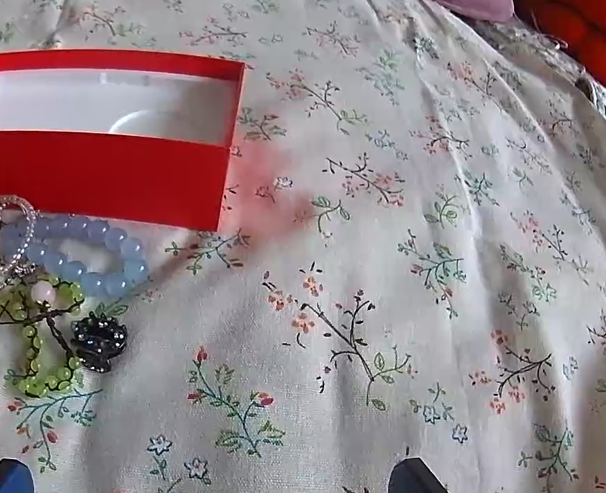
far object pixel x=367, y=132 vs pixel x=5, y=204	Pixel x=367, y=132
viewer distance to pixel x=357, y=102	0.337 metres
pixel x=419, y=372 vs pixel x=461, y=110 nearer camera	Pixel x=419, y=372
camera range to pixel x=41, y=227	0.198 metres
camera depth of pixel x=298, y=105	0.315 metres
